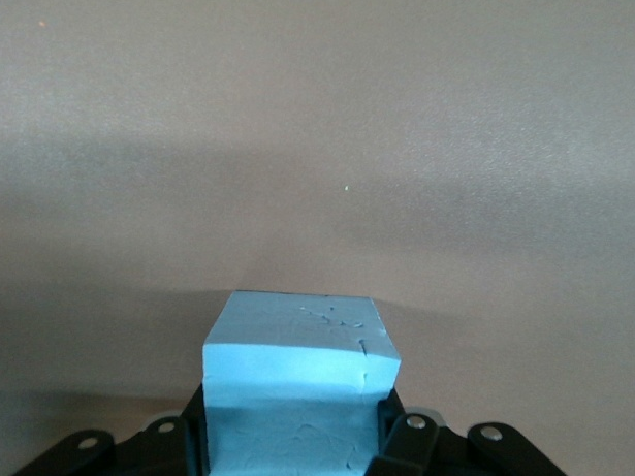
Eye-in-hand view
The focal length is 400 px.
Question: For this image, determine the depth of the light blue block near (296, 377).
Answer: ~120 millimetres

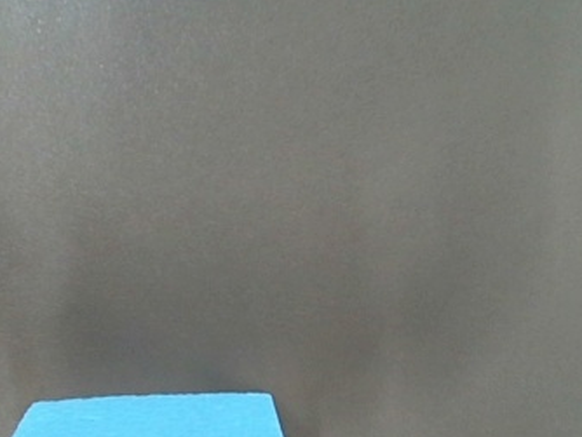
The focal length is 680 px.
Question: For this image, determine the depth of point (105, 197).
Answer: ~159 millimetres

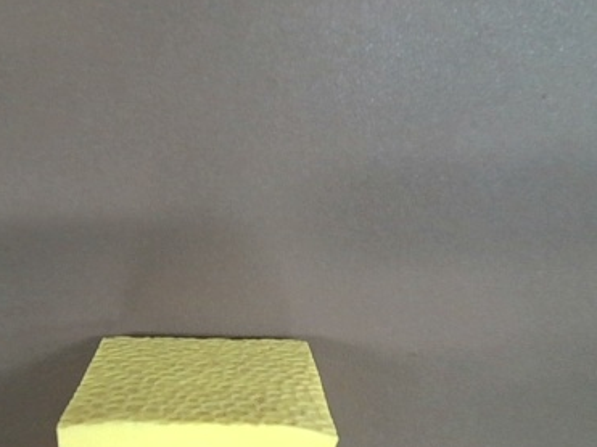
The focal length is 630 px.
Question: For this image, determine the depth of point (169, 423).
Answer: ~120 millimetres

